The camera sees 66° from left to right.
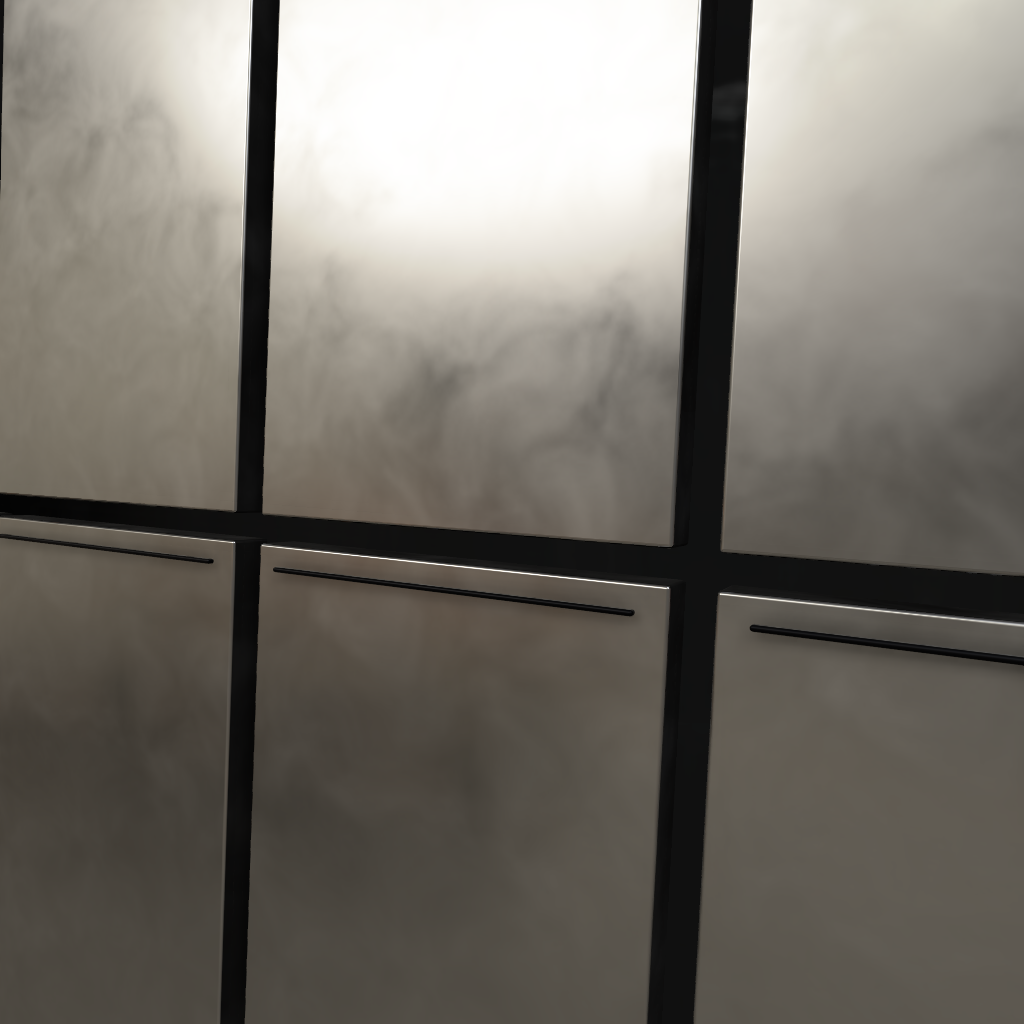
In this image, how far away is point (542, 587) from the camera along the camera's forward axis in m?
0.373

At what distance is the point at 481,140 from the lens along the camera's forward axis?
0.384 metres

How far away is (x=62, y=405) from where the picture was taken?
53.5cm

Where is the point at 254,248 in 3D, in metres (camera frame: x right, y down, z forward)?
(-0.151, -0.155, 0.465)

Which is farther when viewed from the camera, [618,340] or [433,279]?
[433,279]

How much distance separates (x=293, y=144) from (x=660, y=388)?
257 mm

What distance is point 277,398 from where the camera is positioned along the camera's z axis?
447 millimetres

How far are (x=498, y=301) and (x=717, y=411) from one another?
12.24 inches

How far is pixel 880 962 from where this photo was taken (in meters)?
0.308

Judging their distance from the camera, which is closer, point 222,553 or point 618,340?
point 618,340

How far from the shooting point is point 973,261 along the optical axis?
29.1cm

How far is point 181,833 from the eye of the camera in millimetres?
488

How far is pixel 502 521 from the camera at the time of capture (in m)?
0.382

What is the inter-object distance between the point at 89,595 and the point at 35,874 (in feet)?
0.687

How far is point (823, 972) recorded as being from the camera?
31.8 cm

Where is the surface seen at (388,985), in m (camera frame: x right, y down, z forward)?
(-0.065, 0.250, 0.417)

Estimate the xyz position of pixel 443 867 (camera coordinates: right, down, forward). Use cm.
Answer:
(-3.5, 18.0, 40.0)

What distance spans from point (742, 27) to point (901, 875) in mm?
616

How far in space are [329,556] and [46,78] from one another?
0.402 metres

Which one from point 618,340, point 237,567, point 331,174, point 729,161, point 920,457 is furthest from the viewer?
point 729,161

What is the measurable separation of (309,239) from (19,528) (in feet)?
1.027

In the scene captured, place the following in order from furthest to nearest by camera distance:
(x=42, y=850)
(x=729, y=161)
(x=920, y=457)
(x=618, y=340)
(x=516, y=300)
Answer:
(x=729, y=161) > (x=42, y=850) > (x=516, y=300) > (x=618, y=340) > (x=920, y=457)

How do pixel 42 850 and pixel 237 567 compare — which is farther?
pixel 42 850
